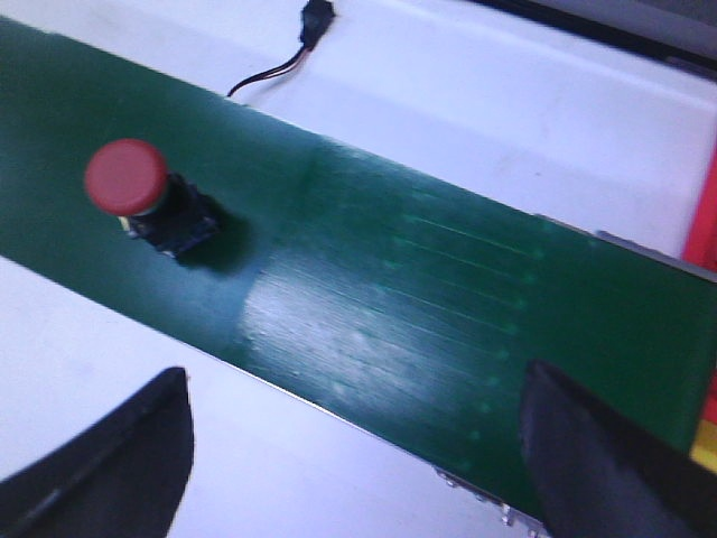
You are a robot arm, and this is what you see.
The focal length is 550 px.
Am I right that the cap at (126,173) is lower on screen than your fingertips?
No.

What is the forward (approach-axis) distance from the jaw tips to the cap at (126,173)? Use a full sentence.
Only counting the approach direction, the cap at (126,173) is forward of the fingertip plane by 6.4 inches.

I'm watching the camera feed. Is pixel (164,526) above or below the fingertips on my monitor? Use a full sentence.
In the image, pixel (164,526) is below the fingertips.

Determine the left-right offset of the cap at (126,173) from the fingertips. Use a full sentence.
I need to move sideways to line up with the cap at (126,173), and the move is 4.4 inches to the left.

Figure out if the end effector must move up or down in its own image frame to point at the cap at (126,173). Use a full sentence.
In the wrist camera image, pointing straight at the cap at (126,173) requires the gripper to move up.

